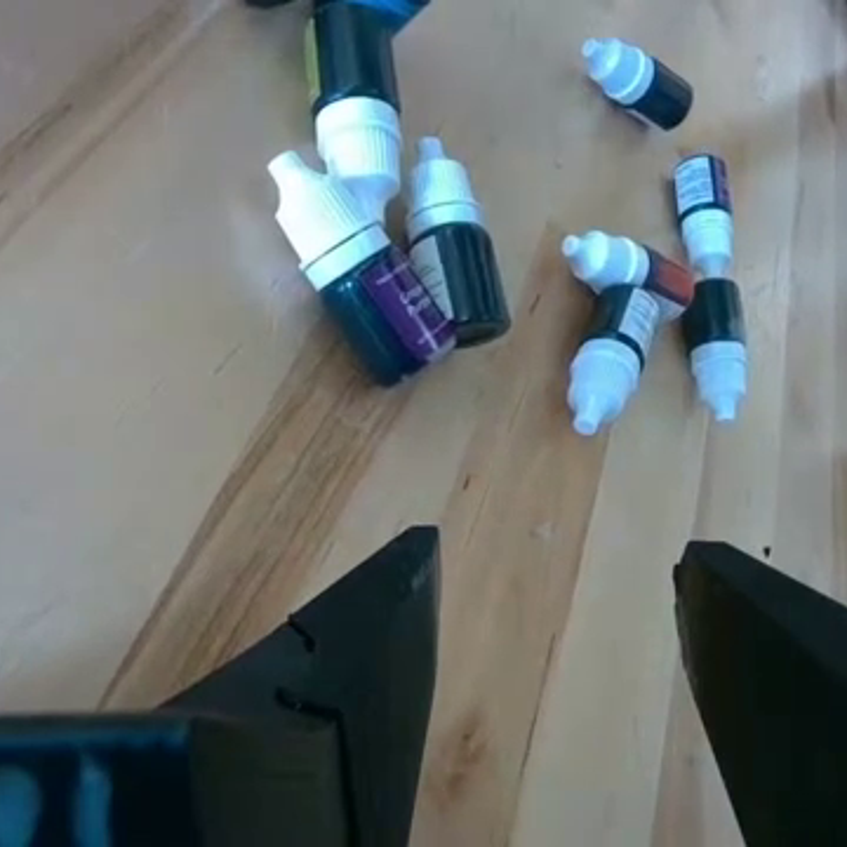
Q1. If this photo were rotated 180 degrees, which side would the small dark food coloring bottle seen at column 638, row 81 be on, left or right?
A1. left

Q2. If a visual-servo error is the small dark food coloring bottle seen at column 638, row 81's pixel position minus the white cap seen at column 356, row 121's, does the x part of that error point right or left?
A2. right

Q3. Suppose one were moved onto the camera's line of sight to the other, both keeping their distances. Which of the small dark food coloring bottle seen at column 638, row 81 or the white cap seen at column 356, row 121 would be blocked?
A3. the small dark food coloring bottle

